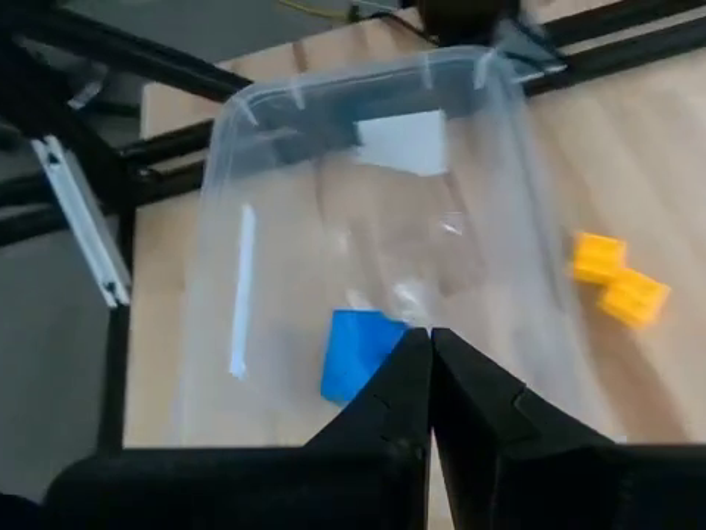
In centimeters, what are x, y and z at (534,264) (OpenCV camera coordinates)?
(14.6, -0.1, 37.2)

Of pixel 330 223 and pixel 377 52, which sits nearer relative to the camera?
pixel 330 223

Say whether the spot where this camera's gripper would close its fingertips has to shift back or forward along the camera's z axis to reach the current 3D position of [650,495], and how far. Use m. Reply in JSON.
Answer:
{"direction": "back", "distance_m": 0.074}

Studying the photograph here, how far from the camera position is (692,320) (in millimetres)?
324

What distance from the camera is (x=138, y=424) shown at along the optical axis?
0.390 metres

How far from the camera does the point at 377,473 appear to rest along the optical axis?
0.035m

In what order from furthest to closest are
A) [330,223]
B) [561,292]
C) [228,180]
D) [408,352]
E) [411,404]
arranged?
[228,180] > [330,223] > [561,292] > [408,352] > [411,404]

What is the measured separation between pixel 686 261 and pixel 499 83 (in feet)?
0.756

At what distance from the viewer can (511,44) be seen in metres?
0.448

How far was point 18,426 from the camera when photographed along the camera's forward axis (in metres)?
1.185

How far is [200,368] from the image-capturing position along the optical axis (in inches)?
15.75

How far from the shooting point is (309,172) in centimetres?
47.2

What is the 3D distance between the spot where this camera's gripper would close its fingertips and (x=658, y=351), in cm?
29.3

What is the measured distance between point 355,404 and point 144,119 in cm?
55.8

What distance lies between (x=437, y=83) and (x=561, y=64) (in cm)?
12.7

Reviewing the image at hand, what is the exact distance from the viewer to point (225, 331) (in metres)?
0.411

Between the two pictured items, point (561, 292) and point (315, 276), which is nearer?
point (561, 292)

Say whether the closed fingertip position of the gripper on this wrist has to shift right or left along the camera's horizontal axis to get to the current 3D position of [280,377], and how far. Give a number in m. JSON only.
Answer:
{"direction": "left", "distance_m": 0.075}

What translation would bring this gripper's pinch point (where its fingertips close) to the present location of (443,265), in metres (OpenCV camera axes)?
(0.057, -0.018, 0.283)

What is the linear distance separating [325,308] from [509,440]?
1.126ft

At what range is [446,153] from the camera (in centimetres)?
44.3

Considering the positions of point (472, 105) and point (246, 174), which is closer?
point (472, 105)

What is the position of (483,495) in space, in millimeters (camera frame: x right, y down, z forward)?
(18, 32, 65)

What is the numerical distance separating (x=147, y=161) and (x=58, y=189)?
0.340 ft

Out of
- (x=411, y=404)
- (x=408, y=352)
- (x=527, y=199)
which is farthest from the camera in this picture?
(x=527, y=199)

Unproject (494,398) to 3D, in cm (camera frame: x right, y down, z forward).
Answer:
(2.1, 2.0, 7.0)

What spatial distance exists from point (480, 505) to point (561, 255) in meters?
0.340
